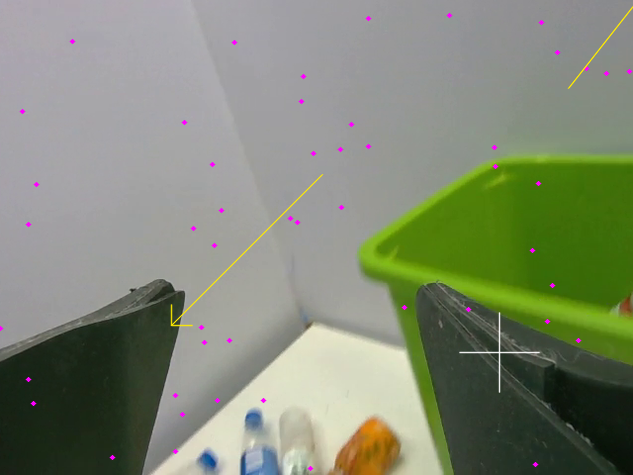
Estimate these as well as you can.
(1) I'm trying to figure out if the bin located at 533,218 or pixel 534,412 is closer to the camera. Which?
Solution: Pixel 534,412.
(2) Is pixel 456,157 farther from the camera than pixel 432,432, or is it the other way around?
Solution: Pixel 456,157.
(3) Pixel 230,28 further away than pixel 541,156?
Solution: Yes.
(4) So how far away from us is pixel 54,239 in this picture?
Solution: 0.624 m.
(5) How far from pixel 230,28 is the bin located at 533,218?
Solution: 0.589 m.
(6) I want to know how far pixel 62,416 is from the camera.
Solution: 0.077 m.
